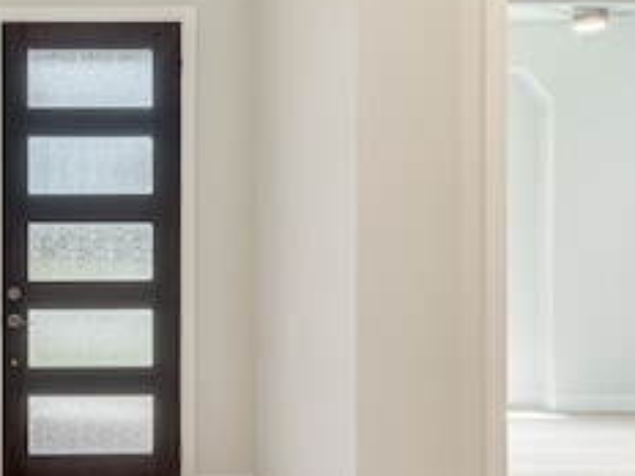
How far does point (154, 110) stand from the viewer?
4663 millimetres

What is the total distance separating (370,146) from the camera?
290cm

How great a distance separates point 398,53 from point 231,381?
2.39 metres

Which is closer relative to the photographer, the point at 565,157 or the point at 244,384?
the point at 244,384

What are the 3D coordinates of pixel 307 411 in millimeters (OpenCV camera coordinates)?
(-54, 683, 3648)

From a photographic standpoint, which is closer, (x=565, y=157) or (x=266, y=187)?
(x=266, y=187)

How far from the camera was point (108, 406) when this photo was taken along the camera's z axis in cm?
461

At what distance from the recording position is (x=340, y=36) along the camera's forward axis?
10.3 feet

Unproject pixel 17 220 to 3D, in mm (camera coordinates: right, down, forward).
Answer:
(-1539, -93, 4480)

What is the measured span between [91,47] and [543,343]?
473 cm

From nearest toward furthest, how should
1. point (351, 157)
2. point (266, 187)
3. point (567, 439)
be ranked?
1. point (351, 157)
2. point (266, 187)
3. point (567, 439)

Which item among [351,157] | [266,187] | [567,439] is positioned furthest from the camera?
[567,439]

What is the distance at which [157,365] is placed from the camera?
184 inches

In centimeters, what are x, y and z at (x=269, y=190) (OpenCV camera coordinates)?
(-24, -23, 437)

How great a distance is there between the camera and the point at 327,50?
3.31 meters

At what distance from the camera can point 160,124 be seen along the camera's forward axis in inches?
184

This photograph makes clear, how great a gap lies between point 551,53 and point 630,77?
0.64 m

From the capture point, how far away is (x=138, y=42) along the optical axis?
463 centimetres

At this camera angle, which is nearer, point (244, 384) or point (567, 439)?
point (244, 384)

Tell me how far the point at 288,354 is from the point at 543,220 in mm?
4310

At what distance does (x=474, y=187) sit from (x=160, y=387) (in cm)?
245

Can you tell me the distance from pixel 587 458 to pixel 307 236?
11.1ft

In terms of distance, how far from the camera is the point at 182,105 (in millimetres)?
4663
